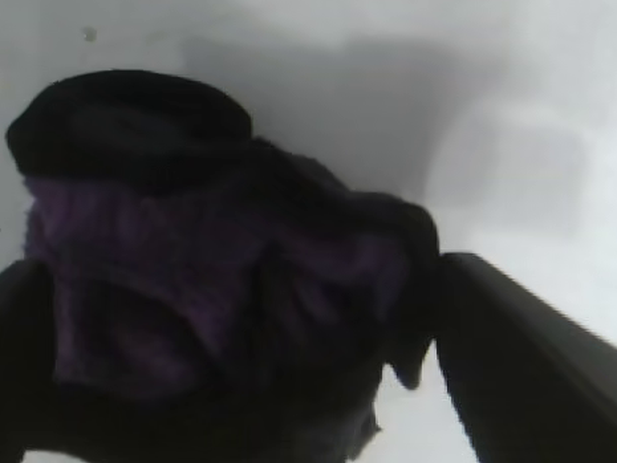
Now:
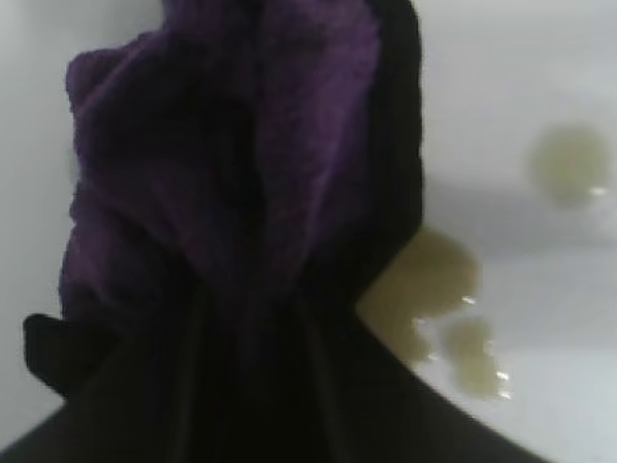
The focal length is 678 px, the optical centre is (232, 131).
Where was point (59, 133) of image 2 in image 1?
out of view
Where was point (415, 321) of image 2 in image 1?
out of view
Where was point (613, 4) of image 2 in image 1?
out of view
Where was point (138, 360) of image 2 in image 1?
on the gripper
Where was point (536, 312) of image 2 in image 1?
out of view
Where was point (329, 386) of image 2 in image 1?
on the gripper
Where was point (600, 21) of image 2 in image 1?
out of view
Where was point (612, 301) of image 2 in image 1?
out of view
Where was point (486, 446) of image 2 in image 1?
on the gripper
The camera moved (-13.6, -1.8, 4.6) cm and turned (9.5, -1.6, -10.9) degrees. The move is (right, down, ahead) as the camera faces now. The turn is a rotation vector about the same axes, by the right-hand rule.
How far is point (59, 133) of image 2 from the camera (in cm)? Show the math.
In image 1: out of view, so can't triangulate
Estimated depth ≈ 16.8 cm
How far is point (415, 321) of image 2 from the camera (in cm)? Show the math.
In image 1: out of view, so can't triangulate
Estimated depth ≈ 14.3 cm
